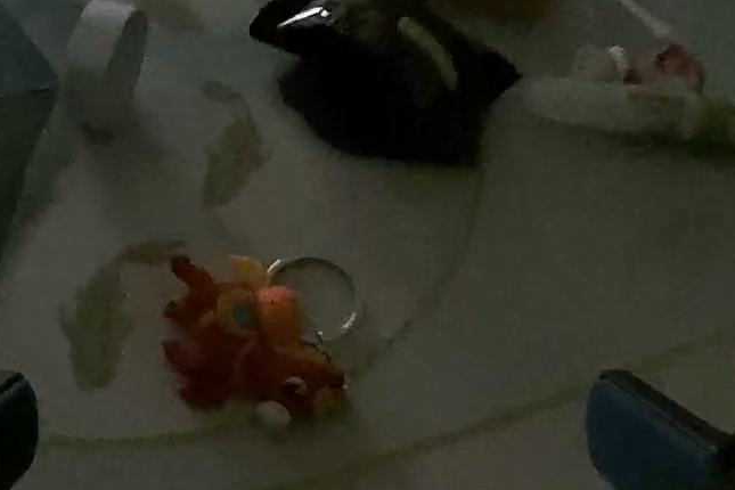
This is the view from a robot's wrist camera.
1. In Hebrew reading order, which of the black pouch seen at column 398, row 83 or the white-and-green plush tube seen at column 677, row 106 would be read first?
the white-and-green plush tube
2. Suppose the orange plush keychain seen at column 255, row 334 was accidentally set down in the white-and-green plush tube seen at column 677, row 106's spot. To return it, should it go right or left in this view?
left
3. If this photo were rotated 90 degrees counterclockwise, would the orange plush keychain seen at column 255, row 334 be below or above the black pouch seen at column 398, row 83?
below
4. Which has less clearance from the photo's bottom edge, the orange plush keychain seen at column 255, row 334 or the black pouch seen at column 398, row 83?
the orange plush keychain
